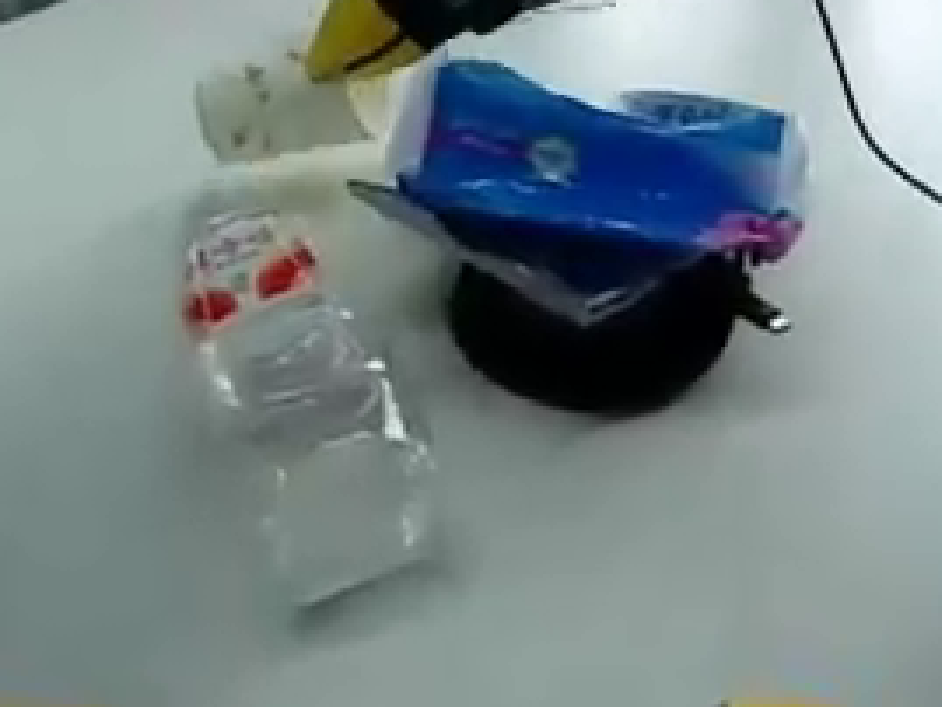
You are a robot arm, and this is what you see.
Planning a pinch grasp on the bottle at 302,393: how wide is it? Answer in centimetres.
5 centimetres
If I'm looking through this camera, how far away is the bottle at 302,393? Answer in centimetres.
20 centimetres
